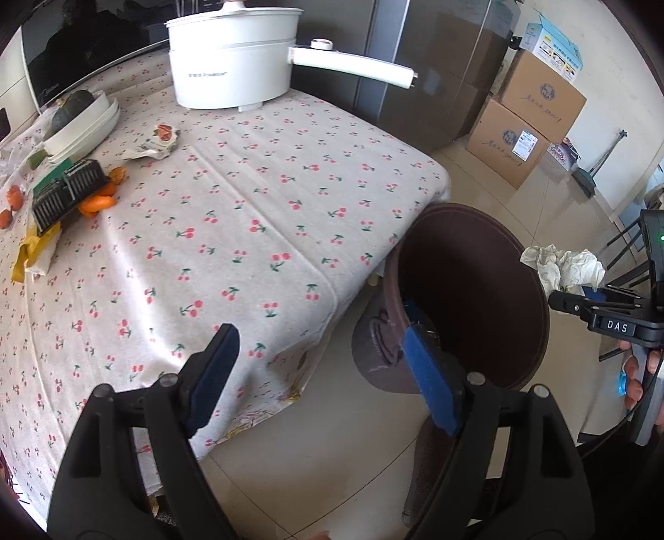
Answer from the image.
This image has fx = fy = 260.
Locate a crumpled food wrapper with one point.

column 156, row 141

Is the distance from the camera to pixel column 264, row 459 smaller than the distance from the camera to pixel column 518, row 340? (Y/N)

N

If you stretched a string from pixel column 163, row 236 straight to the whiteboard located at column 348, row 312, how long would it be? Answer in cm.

Whiteboard not found

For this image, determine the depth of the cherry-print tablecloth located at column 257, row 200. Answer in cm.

23.3 centimetres

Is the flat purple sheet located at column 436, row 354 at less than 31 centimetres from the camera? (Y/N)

Can't see any flat purple sheet

